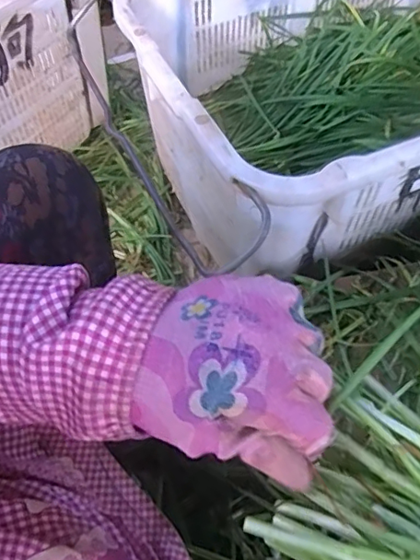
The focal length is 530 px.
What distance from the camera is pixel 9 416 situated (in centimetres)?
29.4

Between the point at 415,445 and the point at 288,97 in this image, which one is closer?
the point at 415,445

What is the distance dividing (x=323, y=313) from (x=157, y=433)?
0.364 m

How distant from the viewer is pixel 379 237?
2.278 ft

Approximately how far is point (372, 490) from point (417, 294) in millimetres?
382

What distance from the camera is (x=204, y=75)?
0.895m

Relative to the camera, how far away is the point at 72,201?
427 mm

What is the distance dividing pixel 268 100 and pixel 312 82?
0.076m

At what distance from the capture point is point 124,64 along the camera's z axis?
119.2 centimetres

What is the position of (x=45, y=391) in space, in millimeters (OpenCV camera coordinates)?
(-80, 54, 261)

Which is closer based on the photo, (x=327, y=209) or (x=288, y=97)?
(x=327, y=209)

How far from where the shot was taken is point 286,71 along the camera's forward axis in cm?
86.1

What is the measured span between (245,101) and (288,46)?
161mm

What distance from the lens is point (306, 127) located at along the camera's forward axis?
2.607 feet

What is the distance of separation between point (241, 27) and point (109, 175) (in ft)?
1.132

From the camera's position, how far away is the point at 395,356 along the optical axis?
1.859 feet

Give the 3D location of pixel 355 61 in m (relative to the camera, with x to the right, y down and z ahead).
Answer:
(0.230, -0.347, 0.826)

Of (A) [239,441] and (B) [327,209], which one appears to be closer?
(A) [239,441]

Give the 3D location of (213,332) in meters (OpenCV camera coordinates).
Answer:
(0.001, 0.023, 0.245)

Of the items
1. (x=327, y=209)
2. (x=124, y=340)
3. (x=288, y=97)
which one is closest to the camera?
(x=124, y=340)

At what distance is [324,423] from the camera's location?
24.2 cm

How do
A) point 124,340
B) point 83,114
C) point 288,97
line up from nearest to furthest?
point 124,340
point 288,97
point 83,114

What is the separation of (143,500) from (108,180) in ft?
2.044
